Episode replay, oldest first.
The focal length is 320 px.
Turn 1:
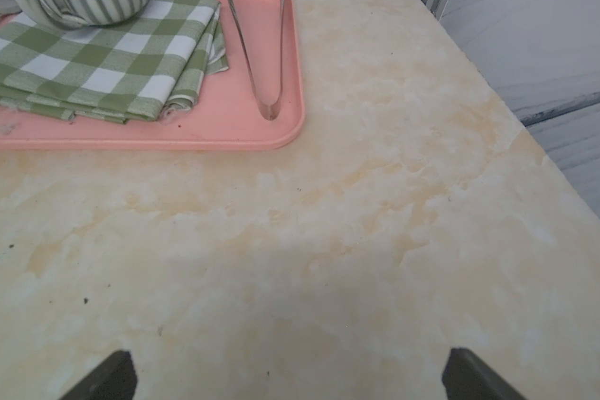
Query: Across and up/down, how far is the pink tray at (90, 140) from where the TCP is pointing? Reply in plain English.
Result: In the plane at right angles to the fingers, the tool must move to align with the pink tray at (90, 140) by 14.0 centimetres to the left and 0.9 centimetres up.
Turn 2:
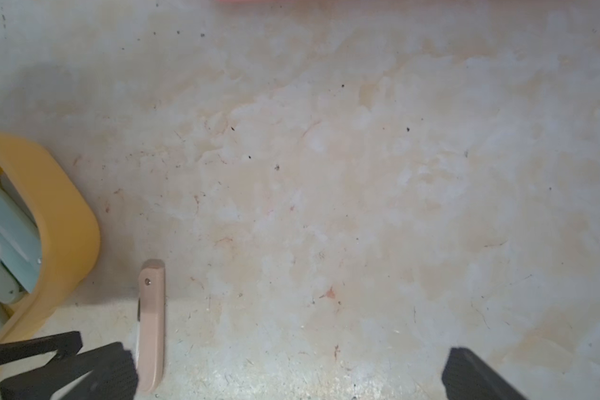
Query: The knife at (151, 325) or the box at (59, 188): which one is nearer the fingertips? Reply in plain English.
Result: Given the knife at (151, 325) and the box at (59, 188), the closer one to the gripper is the knife.
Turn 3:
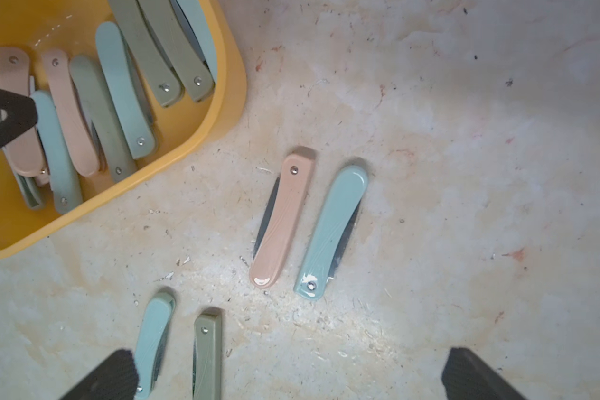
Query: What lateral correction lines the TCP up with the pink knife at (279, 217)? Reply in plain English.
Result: In the left-right direction, the pink knife at (279, 217) is displaced from the claw by 1.2 centimetres to the left.
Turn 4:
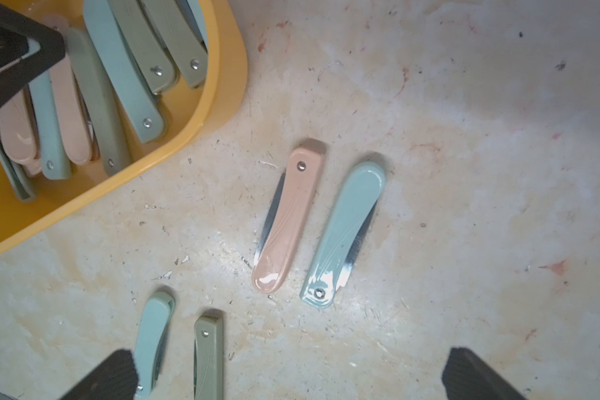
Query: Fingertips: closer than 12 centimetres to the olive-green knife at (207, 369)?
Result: no
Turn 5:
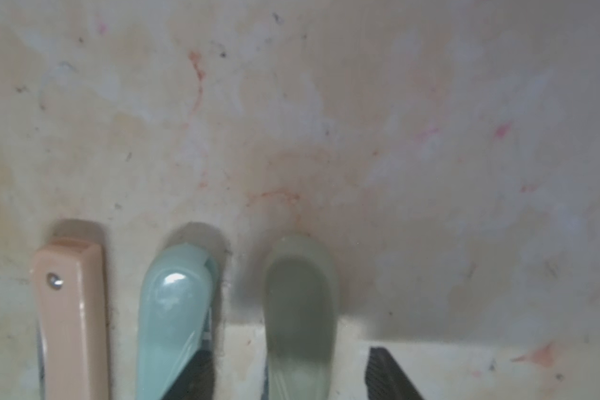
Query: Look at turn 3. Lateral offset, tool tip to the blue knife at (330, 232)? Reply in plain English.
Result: Relative to the jaws, the side-to-side position of the blue knife at (330, 232) is 2.4 centimetres to the right.
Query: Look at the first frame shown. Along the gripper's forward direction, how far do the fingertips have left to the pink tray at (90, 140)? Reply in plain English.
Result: Looking down the gripper's axis, the fingertips are behind the pink tray at (90, 140) by 14.0 centimetres.
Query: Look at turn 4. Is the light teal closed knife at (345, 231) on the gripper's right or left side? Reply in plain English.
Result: To line up with the light teal closed knife at (345, 231), the gripper must shift right.
